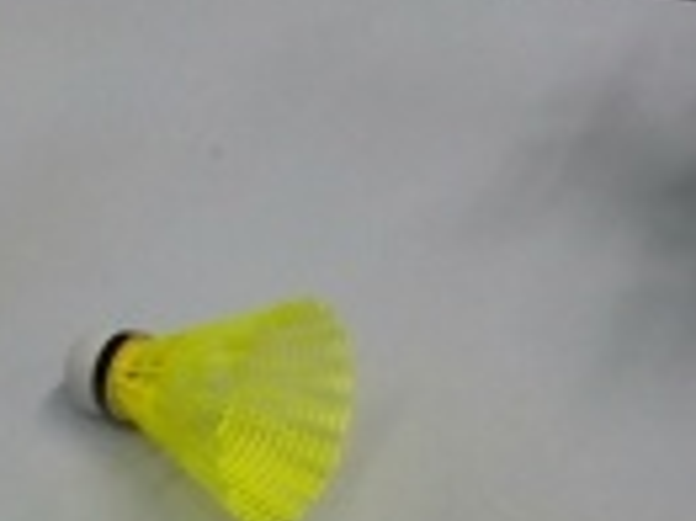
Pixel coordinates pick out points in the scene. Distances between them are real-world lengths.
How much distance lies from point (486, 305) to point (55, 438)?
5.99 inches

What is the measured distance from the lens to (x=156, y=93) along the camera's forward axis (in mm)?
494

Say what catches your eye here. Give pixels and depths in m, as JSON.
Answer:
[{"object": "shuttlecock", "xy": [225, 401], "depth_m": 0.317}]

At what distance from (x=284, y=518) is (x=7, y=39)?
30.0 centimetres

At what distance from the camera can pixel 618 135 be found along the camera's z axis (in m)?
0.49

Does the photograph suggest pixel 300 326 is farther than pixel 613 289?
No

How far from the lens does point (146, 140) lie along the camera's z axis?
46.5cm

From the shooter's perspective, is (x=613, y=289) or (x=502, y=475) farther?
(x=613, y=289)

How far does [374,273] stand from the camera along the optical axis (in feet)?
1.35

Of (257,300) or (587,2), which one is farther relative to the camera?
(587,2)

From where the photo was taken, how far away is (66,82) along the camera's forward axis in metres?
0.50

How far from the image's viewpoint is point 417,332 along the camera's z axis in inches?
15.27

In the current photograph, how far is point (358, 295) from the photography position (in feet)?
1.31

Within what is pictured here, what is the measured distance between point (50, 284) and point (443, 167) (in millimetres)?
163

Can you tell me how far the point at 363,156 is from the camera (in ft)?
1.52

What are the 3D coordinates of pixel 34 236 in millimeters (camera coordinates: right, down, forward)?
(-115, -9, 413)

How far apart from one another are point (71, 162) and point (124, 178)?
2.5 centimetres

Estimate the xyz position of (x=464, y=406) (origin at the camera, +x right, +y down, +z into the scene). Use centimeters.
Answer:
(3.5, 4.5, 36.4)
